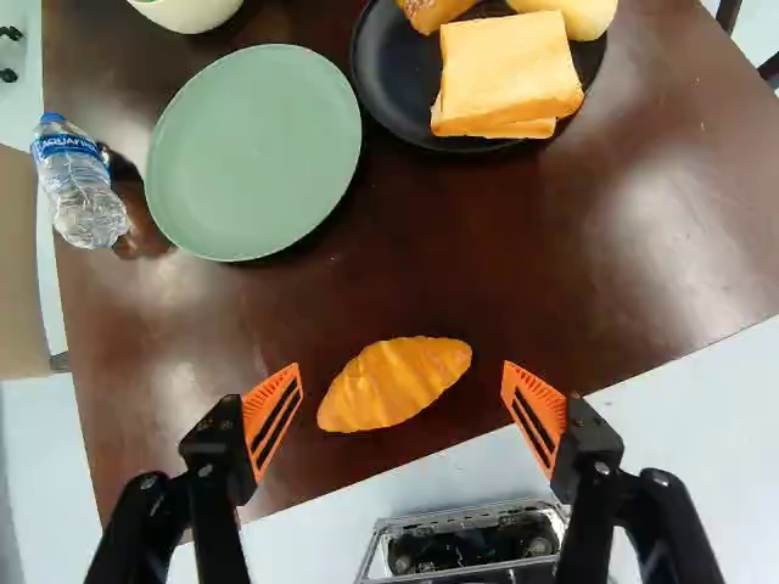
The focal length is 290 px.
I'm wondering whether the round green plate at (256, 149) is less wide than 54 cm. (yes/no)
yes
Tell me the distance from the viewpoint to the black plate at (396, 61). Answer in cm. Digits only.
31.7
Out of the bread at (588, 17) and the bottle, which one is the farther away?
bottle
